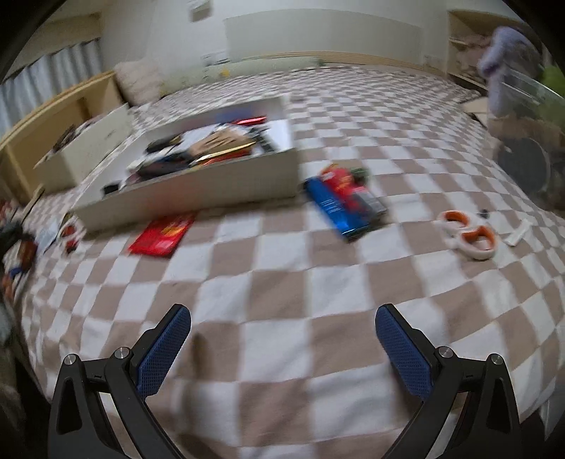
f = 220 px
**Question:** Find a white container and give the pixel. Answer 'None' if you can't see it.
**Answer:** (198, 184)

**Question:** Which of these two is further from the camera: the point at (249, 85), the point at (327, 226)?
**Answer:** The point at (249, 85)

